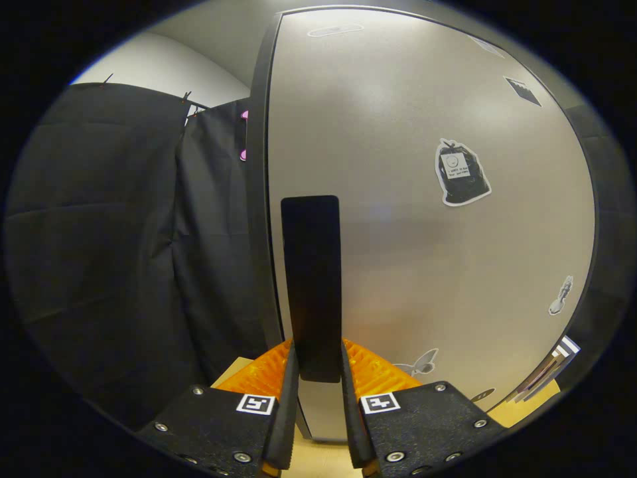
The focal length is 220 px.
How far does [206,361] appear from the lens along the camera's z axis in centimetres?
74.8

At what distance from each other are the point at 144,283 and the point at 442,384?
932mm

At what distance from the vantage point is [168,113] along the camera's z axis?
0.727 metres

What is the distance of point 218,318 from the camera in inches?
30.34

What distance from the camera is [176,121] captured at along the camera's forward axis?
30.96 inches

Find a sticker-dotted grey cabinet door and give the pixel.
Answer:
(422,198)

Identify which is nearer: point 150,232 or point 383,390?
point 383,390

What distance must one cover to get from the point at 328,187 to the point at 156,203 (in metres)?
0.909

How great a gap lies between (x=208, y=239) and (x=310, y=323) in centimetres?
81.0

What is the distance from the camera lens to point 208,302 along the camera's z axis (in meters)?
0.769

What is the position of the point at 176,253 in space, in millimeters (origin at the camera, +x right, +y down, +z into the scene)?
(-595, 61, 769)

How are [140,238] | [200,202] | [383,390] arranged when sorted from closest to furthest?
[383,390]
[140,238]
[200,202]

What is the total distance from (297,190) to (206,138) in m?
1.047

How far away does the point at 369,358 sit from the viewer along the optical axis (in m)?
0.103

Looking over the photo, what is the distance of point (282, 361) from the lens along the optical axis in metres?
0.105

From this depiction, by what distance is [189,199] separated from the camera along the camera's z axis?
80.7 cm

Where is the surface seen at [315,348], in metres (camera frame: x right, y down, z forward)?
(-0.002, 0.076, 0.117)

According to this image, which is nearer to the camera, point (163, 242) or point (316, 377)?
point (316, 377)
